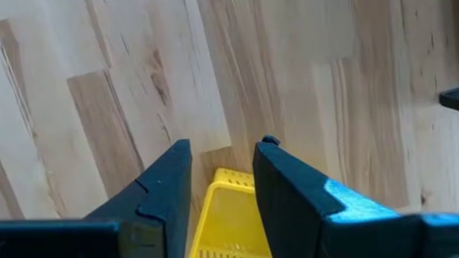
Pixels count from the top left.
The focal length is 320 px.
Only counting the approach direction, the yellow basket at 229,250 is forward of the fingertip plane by 164 mm.
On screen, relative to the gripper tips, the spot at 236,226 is lower.
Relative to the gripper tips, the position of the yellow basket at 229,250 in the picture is lower.
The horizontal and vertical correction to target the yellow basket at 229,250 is 25 mm to the right and 213 mm down.
